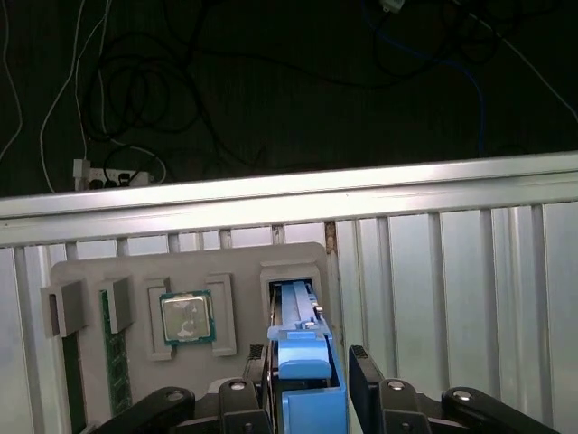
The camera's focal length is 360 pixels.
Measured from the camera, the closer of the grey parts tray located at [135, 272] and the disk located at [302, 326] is the disk.
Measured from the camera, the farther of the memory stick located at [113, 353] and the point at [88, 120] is the point at [88, 120].
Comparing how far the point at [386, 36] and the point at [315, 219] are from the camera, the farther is the point at [386, 36].
